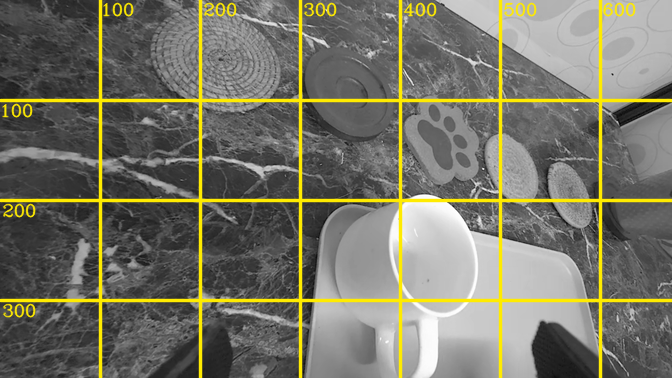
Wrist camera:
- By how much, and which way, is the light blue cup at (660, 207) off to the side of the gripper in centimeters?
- 31.6 centimeters to the right
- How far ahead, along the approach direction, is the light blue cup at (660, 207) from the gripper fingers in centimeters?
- 22.6 centimeters
